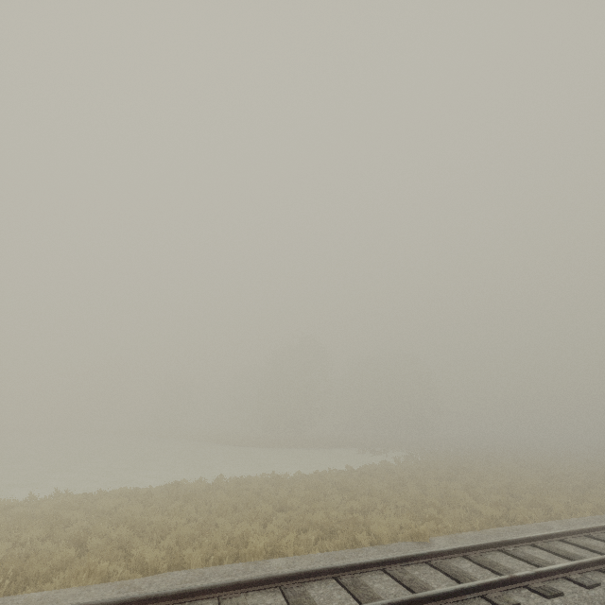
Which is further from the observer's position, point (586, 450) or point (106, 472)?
point (586, 450)

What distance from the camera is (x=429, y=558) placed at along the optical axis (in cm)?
739

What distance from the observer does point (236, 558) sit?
8680mm

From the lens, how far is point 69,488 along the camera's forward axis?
18.4 m

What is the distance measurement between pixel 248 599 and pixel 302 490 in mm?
10765

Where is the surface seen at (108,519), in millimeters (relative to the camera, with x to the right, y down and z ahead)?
(-7009, 7827, 10914)

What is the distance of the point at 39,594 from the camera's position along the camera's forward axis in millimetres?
6070

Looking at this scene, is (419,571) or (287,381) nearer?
(419,571)

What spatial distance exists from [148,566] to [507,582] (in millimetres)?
8251

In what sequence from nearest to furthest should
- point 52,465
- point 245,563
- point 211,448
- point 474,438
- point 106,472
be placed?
point 245,563 < point 106,472 < point 52,465 < point 211,448 < point 474,438

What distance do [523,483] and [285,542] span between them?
18.1 metres

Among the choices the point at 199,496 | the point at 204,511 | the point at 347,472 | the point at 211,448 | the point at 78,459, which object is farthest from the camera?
the point at 211,448

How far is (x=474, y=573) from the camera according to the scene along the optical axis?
6914mm

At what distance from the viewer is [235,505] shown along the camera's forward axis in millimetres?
12945

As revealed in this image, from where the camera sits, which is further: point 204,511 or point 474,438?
point 474,438

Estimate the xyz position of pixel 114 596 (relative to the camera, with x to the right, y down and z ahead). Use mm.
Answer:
(-3560, 5586, 5738)

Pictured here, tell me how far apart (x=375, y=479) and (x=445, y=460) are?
12.7 m

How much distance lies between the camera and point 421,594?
5605mm
